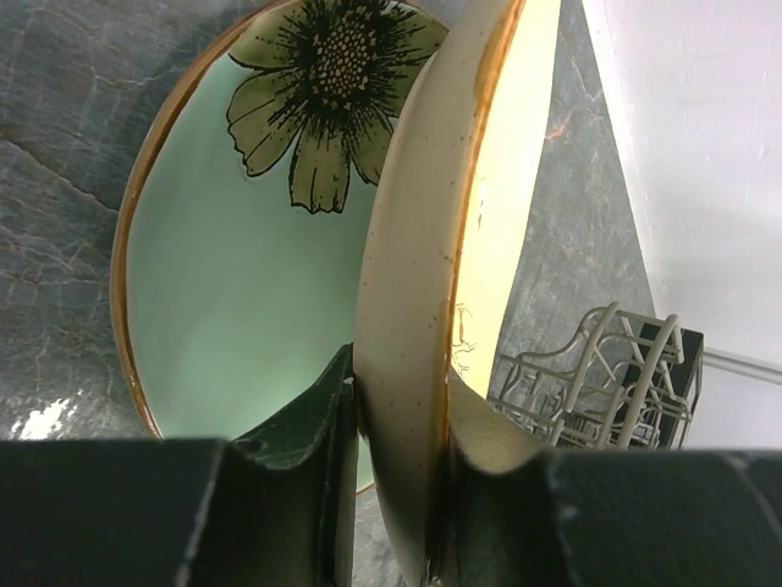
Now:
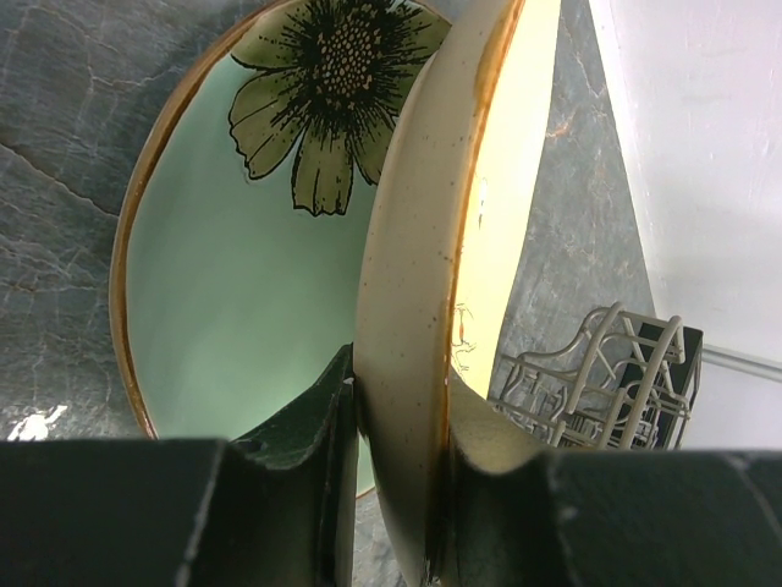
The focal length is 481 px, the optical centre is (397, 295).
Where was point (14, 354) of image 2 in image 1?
[18, 344]
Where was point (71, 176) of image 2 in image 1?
[74, 172]
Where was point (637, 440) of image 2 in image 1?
[638, 443]
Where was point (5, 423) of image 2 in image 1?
[9, 413]
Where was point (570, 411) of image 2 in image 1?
[568, 410]
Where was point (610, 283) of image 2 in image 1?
[609, 285]
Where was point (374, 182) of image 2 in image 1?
[371, 182]
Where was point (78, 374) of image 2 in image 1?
[80, 366]
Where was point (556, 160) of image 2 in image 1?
[553, 162]
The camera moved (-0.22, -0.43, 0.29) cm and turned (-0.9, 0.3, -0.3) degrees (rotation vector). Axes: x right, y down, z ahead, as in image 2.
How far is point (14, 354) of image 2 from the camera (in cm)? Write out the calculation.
Same point in image 1: (18, 344)
Lens distortion: small
Corrected for the turn = (18, 344) rotated by (0.9, -0.3, 0.3) degrees = (14, 335)
Parallax in y = 335 - 354 = -19 px
Pixels from centre = 335 - 295 = 40 px
Depth = (focal length × move down - pixels from centre × move ahead) / parallax = (481 × (-0.43) - 40 × 0.29) / (-19) = (-206.83 - 11.6) / (-19) = -218.43 / (-19) = 11.5 cm
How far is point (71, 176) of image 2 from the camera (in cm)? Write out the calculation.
Same point in image 1: (74, 172)
Lens distortion: small
Corrected for the turn = (74, 172) rotated by (0.9, -0.3, 0.3) degrees = (70, 162)
Parallax in y = 162 - 176 = -14 px
Pixels from centre = 162 - 295 = -133 px
Depth = (focal length × move down - pixels from centre × move ahead) / parallax = (481 × (-0.43) - (-133) × 0.29) / (-14) = (-206.83 - (-38.57)) / (-14) = -168.26 / (-14) = 12.0 cm
